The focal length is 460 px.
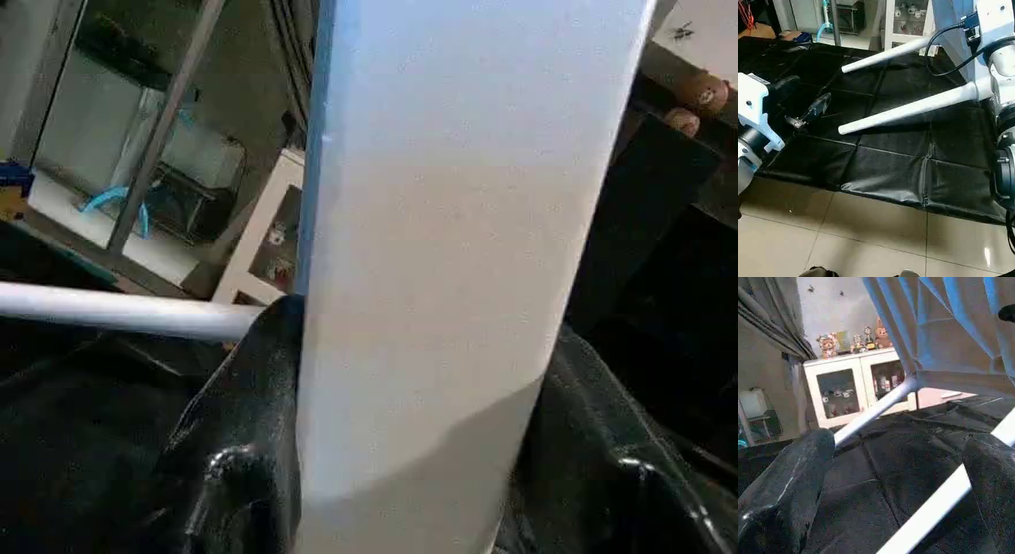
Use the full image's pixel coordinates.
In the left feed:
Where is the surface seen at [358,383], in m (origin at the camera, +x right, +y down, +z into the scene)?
(-0.002, 0.017, 0.077)

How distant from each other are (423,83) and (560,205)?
0.028 meters

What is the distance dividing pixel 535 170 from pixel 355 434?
0.174ft

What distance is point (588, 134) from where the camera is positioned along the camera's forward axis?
0.066 m

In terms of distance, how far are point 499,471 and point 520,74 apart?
0.226 feet

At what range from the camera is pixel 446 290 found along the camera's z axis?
0.236 ft

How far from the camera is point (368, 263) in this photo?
2.80 inches

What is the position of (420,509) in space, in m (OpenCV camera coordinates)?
(0.010, 0.044, 0.087)

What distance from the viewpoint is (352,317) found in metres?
0.073

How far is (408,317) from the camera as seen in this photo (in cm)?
7.3

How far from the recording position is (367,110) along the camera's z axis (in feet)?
0.214

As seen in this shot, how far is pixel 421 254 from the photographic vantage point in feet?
0.231

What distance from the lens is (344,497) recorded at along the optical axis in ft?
0.277

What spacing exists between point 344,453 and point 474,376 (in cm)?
2.7
